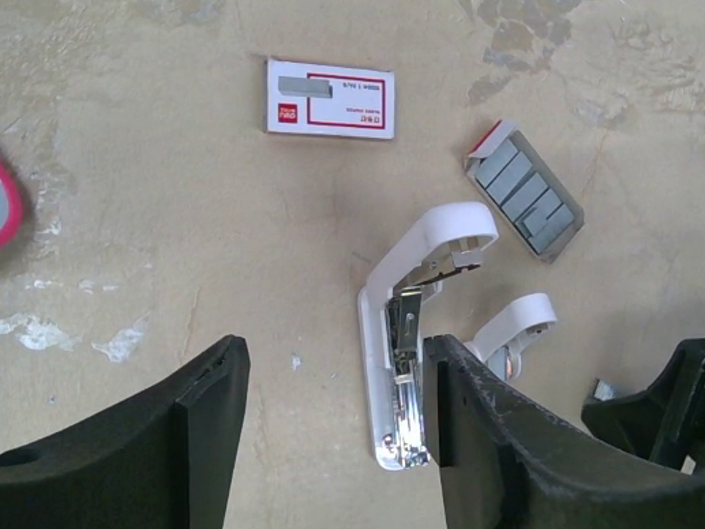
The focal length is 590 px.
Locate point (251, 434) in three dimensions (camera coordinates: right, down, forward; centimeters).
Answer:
(-5.3, 8.9, 31.2)

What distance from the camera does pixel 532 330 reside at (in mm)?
290

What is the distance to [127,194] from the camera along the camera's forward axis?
290mm

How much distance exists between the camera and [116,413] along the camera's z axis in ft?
0.308

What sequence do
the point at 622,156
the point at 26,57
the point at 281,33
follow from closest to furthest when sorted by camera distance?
the point at 26,57, the point at 281,33, the point at 622,156

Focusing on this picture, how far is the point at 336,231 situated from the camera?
32.3cm

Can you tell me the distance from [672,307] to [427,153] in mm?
211

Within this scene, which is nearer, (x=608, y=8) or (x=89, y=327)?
(x=89, y=327)

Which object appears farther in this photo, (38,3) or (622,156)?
(622,156)

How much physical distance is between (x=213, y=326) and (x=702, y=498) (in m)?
0.284

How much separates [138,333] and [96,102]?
114 millimetres

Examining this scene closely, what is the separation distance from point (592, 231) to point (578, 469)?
13.25 inches

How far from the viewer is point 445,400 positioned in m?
0.121

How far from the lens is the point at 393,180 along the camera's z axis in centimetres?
33.2

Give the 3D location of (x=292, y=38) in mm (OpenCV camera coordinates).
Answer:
(-32, -121, 313)

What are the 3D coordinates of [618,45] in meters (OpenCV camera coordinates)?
(0.177, -0.146, 0.378)

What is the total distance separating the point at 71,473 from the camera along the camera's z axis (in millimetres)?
64

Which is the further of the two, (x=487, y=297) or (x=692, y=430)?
(x=487, y=297)

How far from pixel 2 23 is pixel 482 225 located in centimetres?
23.8

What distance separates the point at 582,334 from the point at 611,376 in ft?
0.124

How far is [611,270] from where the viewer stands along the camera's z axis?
0.381 meters

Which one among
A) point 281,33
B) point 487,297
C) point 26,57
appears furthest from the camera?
point 487,297

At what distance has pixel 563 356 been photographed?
37.1 centimetres
